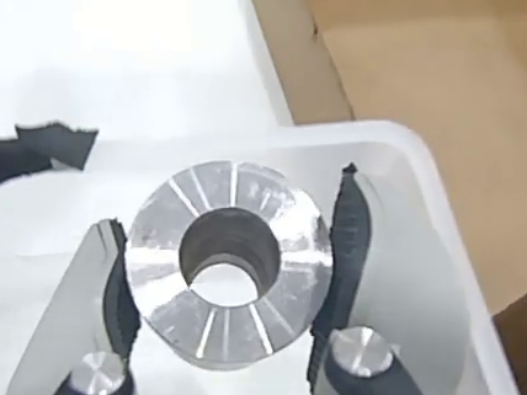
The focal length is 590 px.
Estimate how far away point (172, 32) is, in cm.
34.5
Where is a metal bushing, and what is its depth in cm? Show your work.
Pixel: (217, 213)
Edges: (137, 307), (321, 215)
Apparent span = √((321 - 137)² + (307 - 215)²) = 206 px
True span ≈ 3.9 cm
Distance from the camera = focal length · true span / apparent span = 590 · 3.9 / 206 = 11.2 cm
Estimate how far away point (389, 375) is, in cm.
8.5
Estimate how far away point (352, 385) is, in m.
0.084
